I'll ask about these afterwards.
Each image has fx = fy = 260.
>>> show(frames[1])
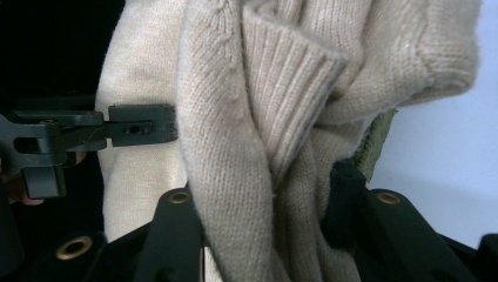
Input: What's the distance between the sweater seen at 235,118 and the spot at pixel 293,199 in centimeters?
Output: 2.9 cm
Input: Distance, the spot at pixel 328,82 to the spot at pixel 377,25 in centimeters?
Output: 2.4 cm
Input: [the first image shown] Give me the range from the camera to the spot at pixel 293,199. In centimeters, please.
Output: 7.5 cm
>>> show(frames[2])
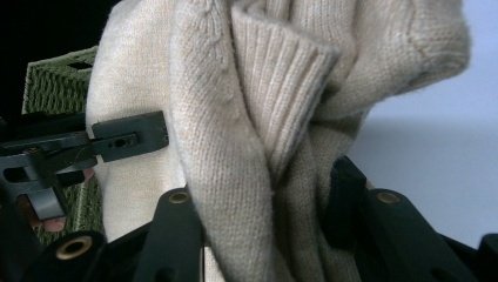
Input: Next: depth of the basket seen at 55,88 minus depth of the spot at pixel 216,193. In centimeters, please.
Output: 44.2 cm
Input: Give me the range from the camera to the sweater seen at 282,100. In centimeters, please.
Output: 6.5 cm
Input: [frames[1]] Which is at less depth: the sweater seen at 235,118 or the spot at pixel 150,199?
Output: The sweater seen at 235,118
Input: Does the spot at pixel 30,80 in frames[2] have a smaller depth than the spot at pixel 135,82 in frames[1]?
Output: No
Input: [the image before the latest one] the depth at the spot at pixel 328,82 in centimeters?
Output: 6.8 cm
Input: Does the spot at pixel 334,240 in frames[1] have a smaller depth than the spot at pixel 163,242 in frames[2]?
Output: No
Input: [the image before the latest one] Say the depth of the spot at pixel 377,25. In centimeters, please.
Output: 7.2 cm
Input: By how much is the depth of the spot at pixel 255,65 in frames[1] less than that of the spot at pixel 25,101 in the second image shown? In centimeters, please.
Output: 40.0 cm
